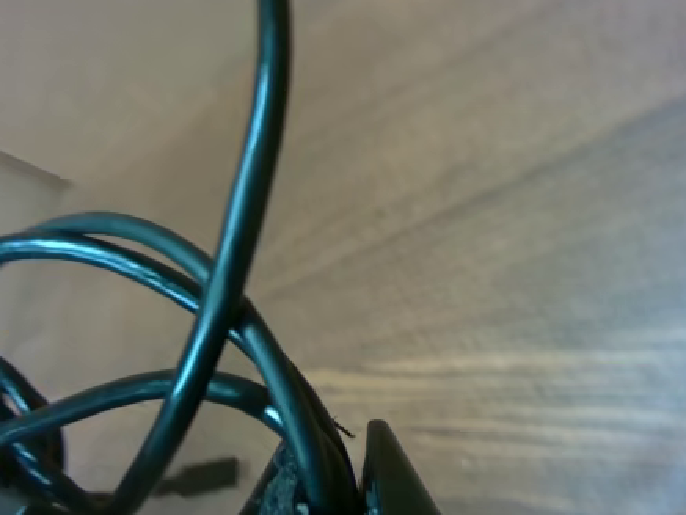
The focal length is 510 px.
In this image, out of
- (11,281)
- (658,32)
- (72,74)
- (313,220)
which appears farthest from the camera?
(11,281)

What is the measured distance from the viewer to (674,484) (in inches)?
7.62

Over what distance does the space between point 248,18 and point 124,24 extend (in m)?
0.142

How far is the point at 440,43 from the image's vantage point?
367 millimetres

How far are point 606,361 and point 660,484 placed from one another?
52mm

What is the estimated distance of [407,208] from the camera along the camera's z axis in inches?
13.26

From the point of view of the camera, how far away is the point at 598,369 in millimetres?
225

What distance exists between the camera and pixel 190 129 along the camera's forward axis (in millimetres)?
619

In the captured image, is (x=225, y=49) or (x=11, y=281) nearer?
(x=225, y=49)

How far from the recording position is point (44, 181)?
2.989 feet

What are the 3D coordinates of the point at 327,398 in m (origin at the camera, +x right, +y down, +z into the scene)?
(-0.010, 0.091, 0.330)

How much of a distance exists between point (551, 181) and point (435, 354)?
11.4cm

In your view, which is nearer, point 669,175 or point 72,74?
point 669,175

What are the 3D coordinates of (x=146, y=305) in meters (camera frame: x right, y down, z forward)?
(-0.207, 0.051, 0.545)

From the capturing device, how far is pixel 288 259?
0.405m

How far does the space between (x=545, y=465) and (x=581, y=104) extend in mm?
188

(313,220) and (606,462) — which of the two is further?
(313,220)

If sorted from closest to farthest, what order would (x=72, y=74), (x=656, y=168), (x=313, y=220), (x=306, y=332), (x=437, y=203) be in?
(x=656, y=168) → (x=437, y=203) → (x=306, y=332) → (x=313, y=220) → (x=72, y=74)

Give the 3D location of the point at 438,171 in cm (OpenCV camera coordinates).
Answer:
(6.2, -5.5, 32.9)

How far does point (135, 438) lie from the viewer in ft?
1.549

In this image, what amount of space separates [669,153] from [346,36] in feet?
0.998

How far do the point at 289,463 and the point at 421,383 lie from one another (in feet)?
0.731

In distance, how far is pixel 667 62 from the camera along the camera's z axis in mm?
249
